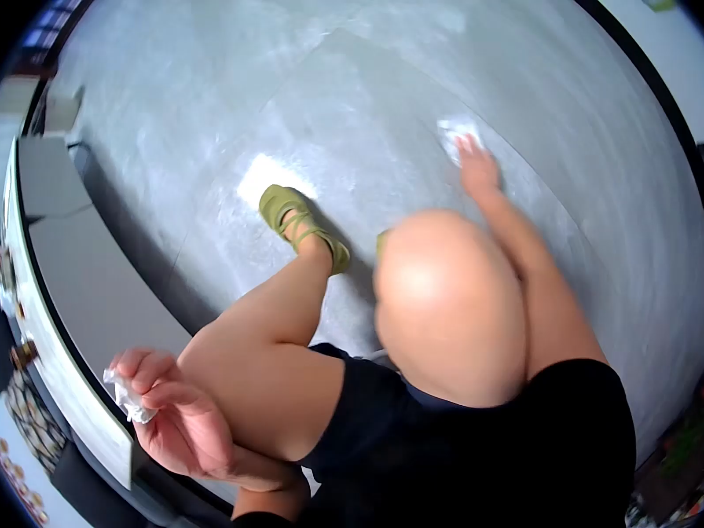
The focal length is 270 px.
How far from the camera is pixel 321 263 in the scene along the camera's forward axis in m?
0.49

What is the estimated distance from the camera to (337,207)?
1.935 feet

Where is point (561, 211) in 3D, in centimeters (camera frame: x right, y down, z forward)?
(51.8, -13.7, 51.3)

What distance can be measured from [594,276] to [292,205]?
2.662 feet

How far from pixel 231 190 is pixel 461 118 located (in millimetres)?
570

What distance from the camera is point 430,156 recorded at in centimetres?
53.5

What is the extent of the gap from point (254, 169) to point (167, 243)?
36.1cm

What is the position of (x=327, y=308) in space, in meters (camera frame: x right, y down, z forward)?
(-0.058, 0.106, 0.642)

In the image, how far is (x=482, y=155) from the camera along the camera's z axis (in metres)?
0.47

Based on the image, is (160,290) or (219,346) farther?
(160,290)

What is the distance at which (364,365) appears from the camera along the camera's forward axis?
1.096ft

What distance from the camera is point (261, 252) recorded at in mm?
633

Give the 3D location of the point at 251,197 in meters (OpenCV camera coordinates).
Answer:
(-0.246, -0.163, 0.612)

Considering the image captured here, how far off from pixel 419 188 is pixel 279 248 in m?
0.35

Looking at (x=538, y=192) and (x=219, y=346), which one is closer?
(x=219, y=346)

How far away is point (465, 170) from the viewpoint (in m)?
0.47

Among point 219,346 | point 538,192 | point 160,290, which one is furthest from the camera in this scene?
point 160,290

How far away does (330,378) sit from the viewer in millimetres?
287

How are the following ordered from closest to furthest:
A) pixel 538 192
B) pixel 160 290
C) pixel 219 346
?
pixel 219 346
pixel 538 192
pixel 160 290

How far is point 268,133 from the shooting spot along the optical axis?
1.887ft

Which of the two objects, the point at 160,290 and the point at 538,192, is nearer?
the point at 538,192

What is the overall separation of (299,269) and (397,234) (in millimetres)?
275

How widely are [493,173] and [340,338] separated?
0.52 meters
